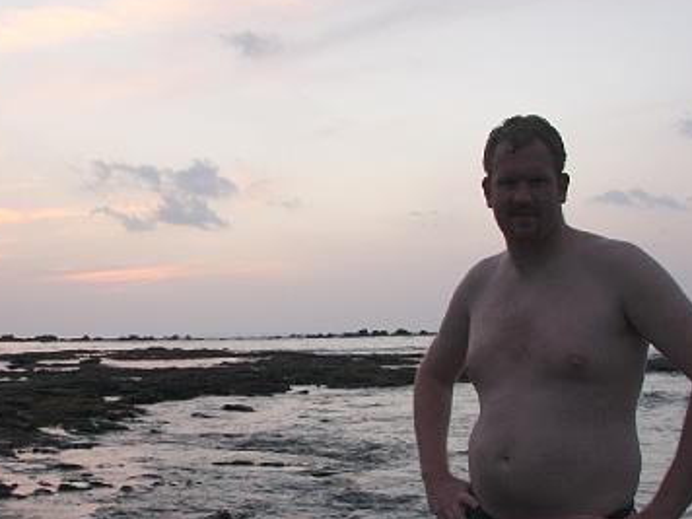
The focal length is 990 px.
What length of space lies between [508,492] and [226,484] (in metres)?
11.1

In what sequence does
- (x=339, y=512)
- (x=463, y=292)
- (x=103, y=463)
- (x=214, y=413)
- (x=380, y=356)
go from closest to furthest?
(x=463, y=292) < (x=339, y=512) < (x=103, y=463) < (x=214, y=413) < (x=380, y=356)

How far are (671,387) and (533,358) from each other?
40.9 m

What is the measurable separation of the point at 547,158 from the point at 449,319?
0.84 meters

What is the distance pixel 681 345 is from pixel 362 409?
2673cm

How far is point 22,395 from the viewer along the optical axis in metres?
27.1

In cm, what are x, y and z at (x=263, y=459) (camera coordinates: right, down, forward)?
(-146, 353, 1738)

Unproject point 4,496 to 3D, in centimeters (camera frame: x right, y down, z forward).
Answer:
(-432, 301, 1218)

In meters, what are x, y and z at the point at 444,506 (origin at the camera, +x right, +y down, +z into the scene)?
(0.38, 0.97, 3.93)

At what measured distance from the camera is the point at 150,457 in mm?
17018

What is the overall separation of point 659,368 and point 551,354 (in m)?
61.0

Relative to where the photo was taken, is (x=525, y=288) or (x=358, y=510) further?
(x=358, y=510)

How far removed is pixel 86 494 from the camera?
41.6ft

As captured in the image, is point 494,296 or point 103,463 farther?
point 103,463

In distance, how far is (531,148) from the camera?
3.66 m

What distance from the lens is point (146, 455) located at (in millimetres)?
17271

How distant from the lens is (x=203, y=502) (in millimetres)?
12633

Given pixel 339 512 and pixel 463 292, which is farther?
pixel 339 512

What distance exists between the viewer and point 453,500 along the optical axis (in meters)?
3.90

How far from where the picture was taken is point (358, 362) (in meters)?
57.5

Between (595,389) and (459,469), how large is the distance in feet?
43.7

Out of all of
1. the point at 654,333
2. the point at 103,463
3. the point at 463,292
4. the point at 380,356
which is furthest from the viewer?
the point at 380,356

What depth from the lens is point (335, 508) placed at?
12603 millimetres
